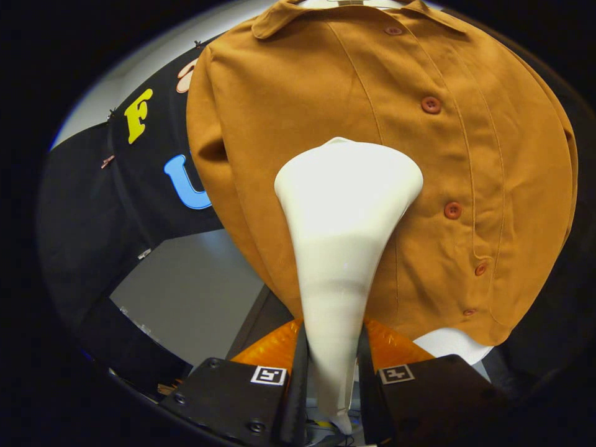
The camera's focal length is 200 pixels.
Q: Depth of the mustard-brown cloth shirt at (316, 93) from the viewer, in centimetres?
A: That's 13.2 cm.
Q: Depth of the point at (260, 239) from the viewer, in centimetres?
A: That's 19.4 cm.
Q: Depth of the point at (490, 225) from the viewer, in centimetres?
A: That's 12.3 cm.
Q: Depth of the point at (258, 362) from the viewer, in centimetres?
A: That's 7.7 cm.
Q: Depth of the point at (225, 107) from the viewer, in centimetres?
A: That's 15.8 cm.
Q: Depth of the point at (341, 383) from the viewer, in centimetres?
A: That's 9.1 cm.
